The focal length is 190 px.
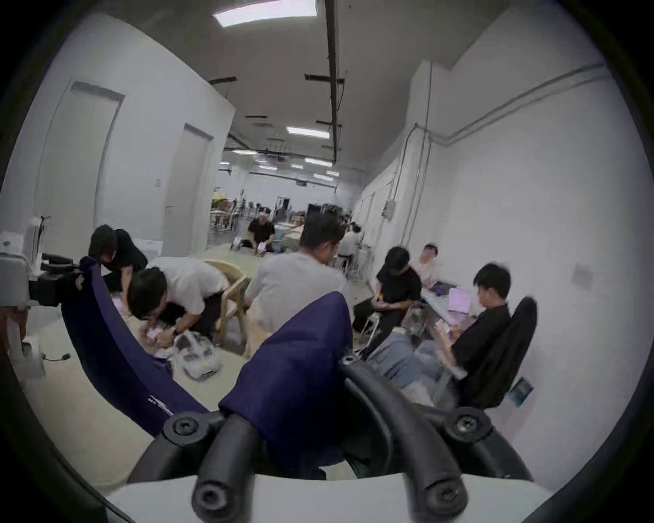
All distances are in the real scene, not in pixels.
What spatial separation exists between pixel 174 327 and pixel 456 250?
2.851 metres

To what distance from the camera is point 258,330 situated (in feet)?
2.814

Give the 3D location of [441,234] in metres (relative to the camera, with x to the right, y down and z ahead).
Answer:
(1.684, -0.406, 2.503)

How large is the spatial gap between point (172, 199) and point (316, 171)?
197.30 inches

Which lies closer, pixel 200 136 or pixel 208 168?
pixel 200 136

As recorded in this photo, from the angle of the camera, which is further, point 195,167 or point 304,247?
point 195,167

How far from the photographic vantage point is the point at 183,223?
116.18 inches

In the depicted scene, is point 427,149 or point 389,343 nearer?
point 389,343

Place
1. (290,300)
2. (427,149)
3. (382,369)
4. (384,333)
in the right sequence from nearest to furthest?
(382,369), (290,300), (384,333), (427,149)

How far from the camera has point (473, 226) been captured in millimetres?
1834

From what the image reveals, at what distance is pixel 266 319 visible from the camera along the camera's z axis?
0.865 metres

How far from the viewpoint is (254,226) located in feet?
10.268

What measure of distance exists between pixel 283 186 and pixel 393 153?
13.544ft

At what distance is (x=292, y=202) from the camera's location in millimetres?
6541

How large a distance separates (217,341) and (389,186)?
3695mm

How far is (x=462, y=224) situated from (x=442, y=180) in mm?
1039

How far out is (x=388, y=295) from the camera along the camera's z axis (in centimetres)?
181.9

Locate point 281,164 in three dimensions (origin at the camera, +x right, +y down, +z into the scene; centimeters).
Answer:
(-163.2, -353.9, 631.9)

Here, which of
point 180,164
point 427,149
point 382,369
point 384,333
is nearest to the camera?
point 382,369

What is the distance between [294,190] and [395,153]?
12.931 feet

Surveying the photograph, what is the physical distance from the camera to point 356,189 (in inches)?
257.21

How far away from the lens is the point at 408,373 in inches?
23.12

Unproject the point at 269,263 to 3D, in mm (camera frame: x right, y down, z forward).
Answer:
(-284, 8, 931)
